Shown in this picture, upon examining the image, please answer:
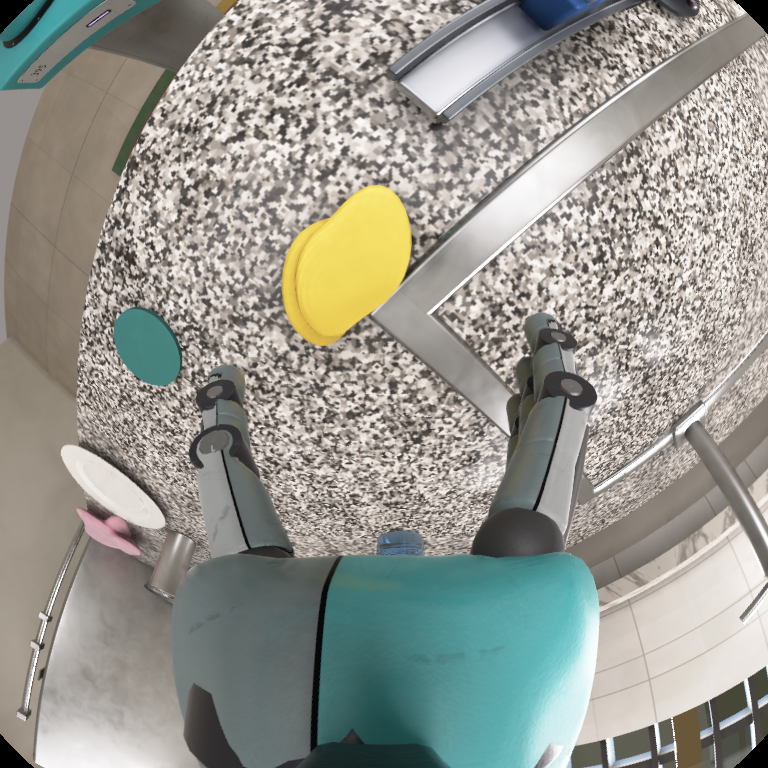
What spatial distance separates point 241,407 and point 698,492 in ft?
4.379

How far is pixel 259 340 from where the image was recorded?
25.2 centimetres

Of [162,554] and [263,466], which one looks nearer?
[263,466]

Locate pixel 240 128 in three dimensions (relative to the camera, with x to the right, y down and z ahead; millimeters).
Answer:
(-99, -176, 149)

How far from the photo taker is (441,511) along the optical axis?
0.415 meters

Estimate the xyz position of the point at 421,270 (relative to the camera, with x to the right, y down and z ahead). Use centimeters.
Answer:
(2.7, -8.2, 21.4)

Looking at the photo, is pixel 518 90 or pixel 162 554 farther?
pixel 162 554

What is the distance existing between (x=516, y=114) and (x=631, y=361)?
266mm

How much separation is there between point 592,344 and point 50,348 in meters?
2.611

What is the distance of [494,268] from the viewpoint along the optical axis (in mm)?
216

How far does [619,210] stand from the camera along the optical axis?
0.176 metres

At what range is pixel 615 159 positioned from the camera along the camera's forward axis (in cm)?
15.1

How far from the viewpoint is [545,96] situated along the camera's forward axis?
0.432ft

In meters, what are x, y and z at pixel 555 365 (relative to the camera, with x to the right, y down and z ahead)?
(0.046, -0.005, 0.076)

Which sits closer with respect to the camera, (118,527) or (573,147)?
(573,147)

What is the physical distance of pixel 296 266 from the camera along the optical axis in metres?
0.197

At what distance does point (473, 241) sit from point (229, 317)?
20.2cm

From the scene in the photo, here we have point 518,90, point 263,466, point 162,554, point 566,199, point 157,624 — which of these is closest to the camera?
point 518,90

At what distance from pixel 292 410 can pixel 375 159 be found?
0.233 m

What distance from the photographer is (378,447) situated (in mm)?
331

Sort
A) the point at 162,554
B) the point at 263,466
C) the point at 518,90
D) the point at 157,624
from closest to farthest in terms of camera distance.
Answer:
the point at 518,90 → the point at 263,466 → the point at 162,554 → the point at 157,624

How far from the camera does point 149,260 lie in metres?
0.201

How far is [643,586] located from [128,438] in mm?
1114
